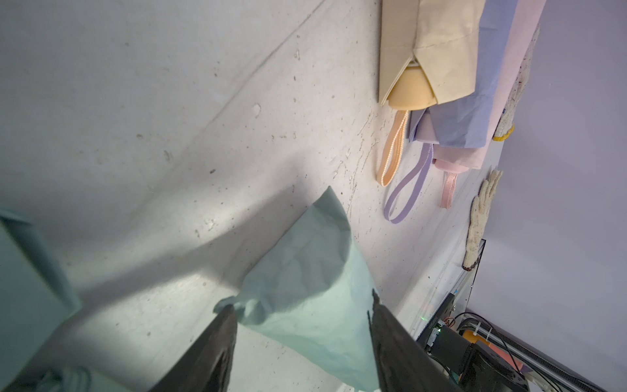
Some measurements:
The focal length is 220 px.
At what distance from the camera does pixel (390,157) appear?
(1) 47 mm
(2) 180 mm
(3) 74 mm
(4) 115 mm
(2) 180 mm
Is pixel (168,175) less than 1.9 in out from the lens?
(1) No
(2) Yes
(1) No
